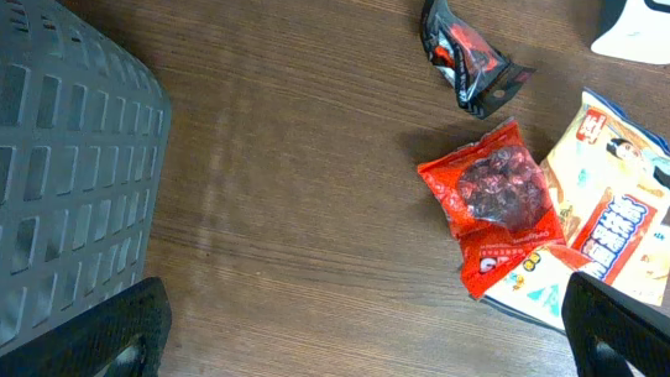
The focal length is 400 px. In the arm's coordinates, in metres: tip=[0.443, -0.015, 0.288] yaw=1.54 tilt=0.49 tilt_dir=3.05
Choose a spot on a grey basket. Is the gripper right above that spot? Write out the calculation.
Grey basket: at (73, 105)
Going straight down, the gripper lands at: (357, 198)
Offset right in the picture ≈ -0.158 m
Offset up in the picture ≈ 0.063 m
Picture right, in the arm's axes = (cos(yaw), sin(yaw)) = (cos(1.54), sin(1.54)) = (0.031, 1.000)
Picture up, in the arm's axes = (-sin(yaw), cos(yaw)) = (-1.000, 0.031)
Move = offset right × picture right + offset up × picture up = -0.158 × (0.031, 1.000) + 0.063 × (-1.000, 0.031) = (-0.068, -0.156) m
Target = tip + move = (0.443, -0.015) + (-0.068, -0.156) = (0.375, -0.171) m
Length of the move = √((-0.068)² + (-0.156)²) = 0.170 m
Lined up (within 0.02 m)? 0.170 ≥ 0.02, so no
